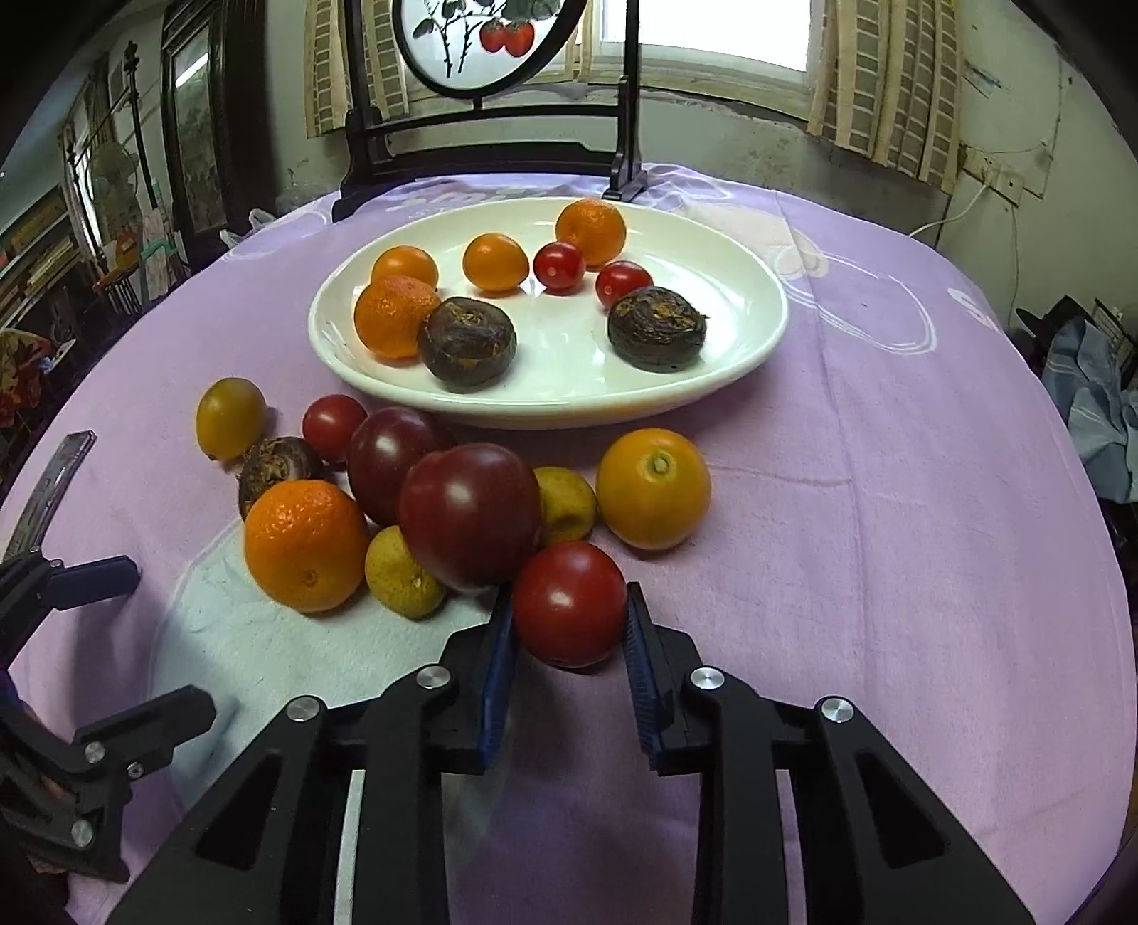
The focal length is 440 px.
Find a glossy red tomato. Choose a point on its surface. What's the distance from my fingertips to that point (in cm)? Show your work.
Where the fingertips would meet: at (575, 605), depth: about 12.9 cm
Glossy red tomato: at (569, 605), depth: about 10.1 cm
Ahead = object depth - fingertip depth = 10.1 - 12.9 = -2.8 cm
Right of the fingertips: about -0.2 cm
Down from the fingertips: about -0.8 cm
Total distance = sqrt(ahead^2 + right^2 + down^2) = sqrt((-2.8)^2 + (-0.2)^2 + (-0.8)^2) = 2.9 cm
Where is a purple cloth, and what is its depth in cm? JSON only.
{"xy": [888, 498], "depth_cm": 15.2}
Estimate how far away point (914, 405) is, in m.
0.186
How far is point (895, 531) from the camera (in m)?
0.142
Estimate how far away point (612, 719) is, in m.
0.110
